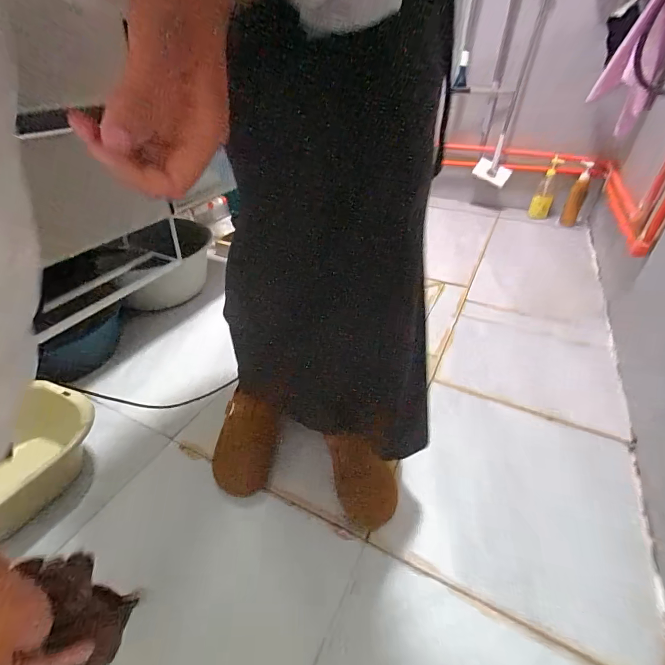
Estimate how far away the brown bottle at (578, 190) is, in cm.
145.8
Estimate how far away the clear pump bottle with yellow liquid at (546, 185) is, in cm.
151.1
